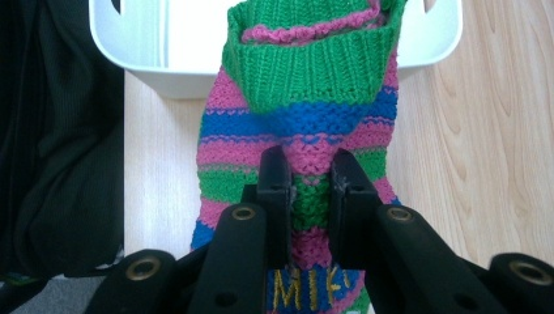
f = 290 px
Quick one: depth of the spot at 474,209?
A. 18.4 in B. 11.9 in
B

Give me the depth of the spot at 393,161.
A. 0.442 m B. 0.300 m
B

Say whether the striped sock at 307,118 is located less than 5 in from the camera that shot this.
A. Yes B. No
A

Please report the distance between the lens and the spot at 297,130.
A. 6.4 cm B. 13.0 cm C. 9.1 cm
C

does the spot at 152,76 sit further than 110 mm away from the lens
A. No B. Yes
B

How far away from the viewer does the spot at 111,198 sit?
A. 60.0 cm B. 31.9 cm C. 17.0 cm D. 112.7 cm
B

